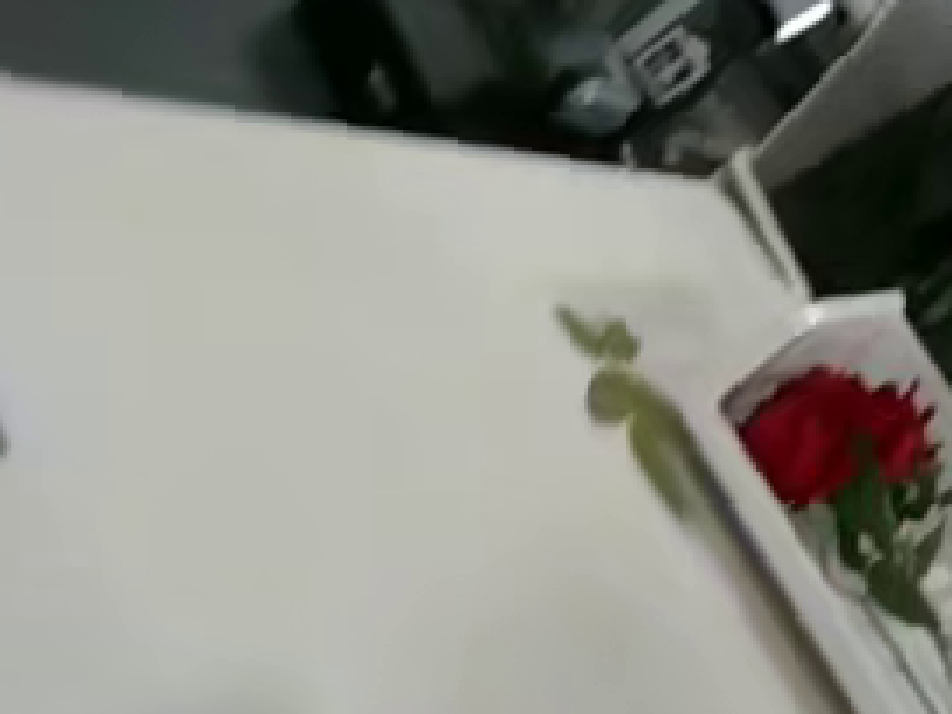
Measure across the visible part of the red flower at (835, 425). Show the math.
Actual size ≈ 8.3 cm
Endpoints: (820, 367), (850, 482)
Size in the image = √((850 - 820)² + (482 - 367)²) = 119 px
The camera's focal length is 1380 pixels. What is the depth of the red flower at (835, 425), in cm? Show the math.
Distance from the camera = focal length × actual size / size in the image = 1380 × 8.3 / 119 = 96.3 cm
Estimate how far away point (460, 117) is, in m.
2.498
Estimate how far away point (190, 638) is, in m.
0.485
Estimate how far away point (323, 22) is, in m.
2.577
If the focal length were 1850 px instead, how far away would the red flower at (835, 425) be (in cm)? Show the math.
Distance from the camera = focal length × actual size / size in the image = 1850 × 8.3 / 119 = 129.0 cm
